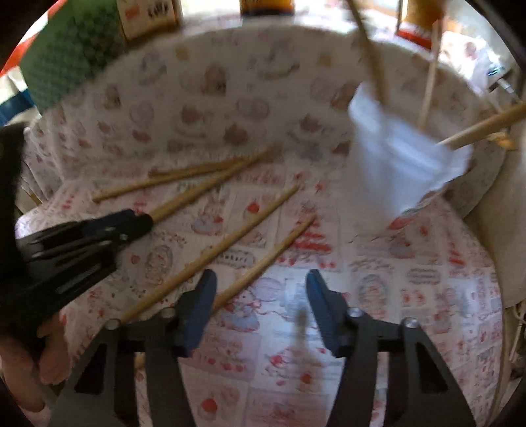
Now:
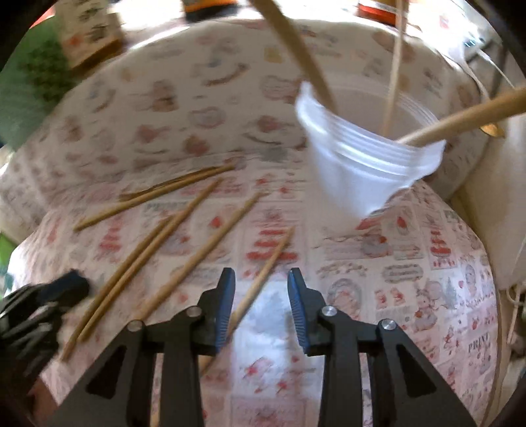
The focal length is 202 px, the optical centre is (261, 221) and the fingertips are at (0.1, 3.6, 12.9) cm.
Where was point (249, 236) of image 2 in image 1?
[285, 224]
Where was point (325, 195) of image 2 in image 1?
[364, 192]
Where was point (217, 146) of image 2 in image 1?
[256, 138]
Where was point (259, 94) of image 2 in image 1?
[307, 95]
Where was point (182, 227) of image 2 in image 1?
[216, 209]
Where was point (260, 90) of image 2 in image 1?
[308, 91]
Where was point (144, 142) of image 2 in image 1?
[184, 123]
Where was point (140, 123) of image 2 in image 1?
[184, 104]
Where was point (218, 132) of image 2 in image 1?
[261, 125]
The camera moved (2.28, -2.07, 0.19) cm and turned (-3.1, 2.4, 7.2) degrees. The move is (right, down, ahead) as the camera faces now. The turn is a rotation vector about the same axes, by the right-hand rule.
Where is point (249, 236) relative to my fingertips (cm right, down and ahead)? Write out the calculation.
Match in image 1: (285, 224)
Lens distortion: small
Corrected for the turn = (285, 224) rotated by (3.1, -2.4, -7.2) degrees = (276, 211)
Disparity in x = 276 - 249 = 27 px
Pixels from centre = 276 - 261 = 15 px
Depth = (focal length * move right - pixels from centre * move ahead) / disparity = (202 * 2.28 - 15 * 0.19) / 27 = (460.56 - 2.85) / 27 = 457.71 / 27 = 17.0 cm
Right of the camera = (x - centre x) * depth / focal length = (249 - 261) * 17.0 / 202 = -1.0 cm
Down from the camera = (y - centre y) * depth / focal length = (236 - 221) * 17.0 / 202 = 1.3 cm
Offset = (right, down, depth) - fingertips = (-1.0, 1.3, 17.0) - (0.1, 3.6, 12.9) = (-1.1, -2.3, 4.1) cm
Between the fingers? no
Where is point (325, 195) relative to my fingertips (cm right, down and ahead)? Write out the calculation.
Match in image 1: (364, 192)
Lens distortion: too large to triangulate
Depth ~ 13.5 cm
Right of the camera ~ 4.5 cm
Down from the camera ~ -1.8 cm
Offset = (right, down, depth) - fingertips = (4.5, -1.8, 13.5) - (0.1, 3.6, 12.9) = (4.4, -5.4, 0.6) cm
Between the fingers? no
